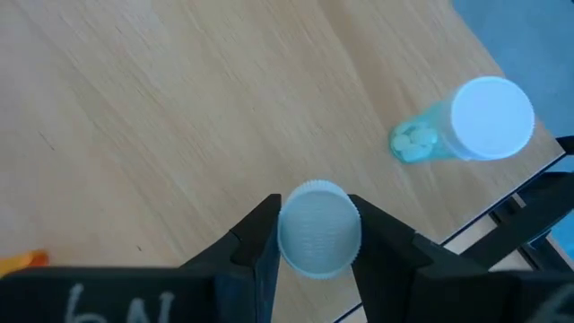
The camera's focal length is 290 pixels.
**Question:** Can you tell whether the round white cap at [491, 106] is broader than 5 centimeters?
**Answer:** No.

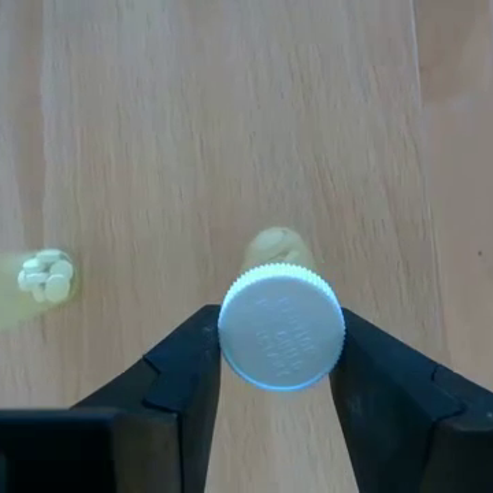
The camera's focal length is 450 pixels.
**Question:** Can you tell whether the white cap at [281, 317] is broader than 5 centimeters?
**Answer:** No.

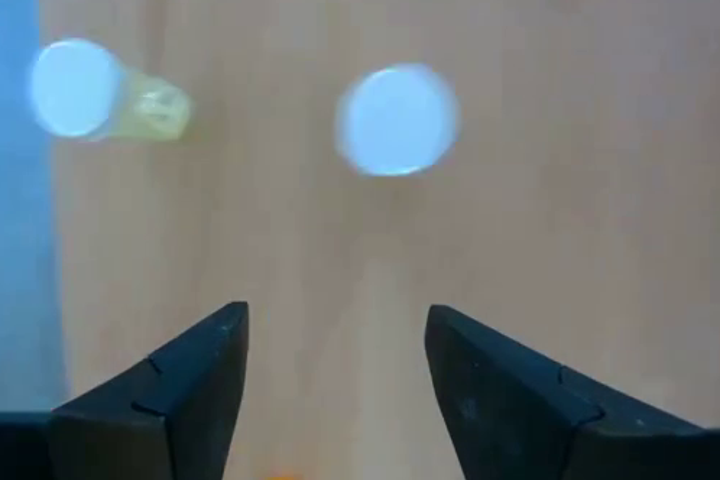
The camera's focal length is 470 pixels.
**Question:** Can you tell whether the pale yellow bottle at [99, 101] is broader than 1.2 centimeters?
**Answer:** Yes.

